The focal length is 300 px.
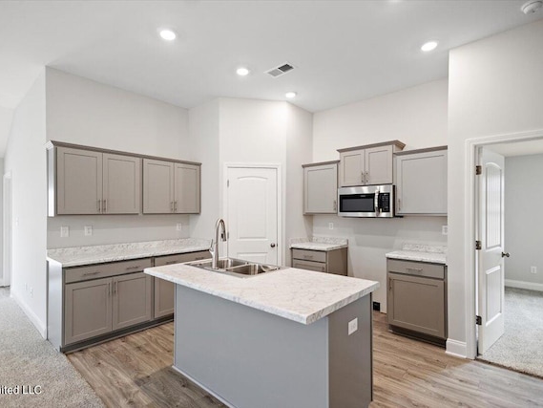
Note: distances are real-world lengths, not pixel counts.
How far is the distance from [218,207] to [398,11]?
3.04 m

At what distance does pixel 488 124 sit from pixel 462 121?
22 cm

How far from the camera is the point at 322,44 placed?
3.01 m

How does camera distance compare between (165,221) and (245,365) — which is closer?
(245,365)

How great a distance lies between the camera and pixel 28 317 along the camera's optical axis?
3896 millimetres

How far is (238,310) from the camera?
7.00 feet

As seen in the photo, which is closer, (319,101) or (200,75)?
(200,75)

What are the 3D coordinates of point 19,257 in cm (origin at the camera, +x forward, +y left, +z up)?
(434, 376, -80)

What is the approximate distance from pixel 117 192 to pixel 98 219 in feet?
1.48

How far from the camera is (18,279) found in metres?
4.40

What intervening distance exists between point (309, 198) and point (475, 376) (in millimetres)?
2871

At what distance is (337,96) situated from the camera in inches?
171

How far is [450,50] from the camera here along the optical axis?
310cm

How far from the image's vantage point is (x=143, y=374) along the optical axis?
8.60 ft

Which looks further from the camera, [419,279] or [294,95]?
[294,95]

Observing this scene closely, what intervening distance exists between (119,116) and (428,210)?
4.11 meters

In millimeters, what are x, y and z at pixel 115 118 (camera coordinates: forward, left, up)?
(3946, 2094, 1141)

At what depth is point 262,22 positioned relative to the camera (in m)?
2.65

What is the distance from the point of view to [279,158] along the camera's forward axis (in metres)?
4.48

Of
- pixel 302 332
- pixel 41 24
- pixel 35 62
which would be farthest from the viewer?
pixel 35 62

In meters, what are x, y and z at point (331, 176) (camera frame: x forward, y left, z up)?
(4.46, -0.89, 0.41)

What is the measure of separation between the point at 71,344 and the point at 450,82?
15.4ft

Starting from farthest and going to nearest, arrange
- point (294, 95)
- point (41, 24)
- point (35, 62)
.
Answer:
point (294, 95), point (35, 62), point (41, 24)
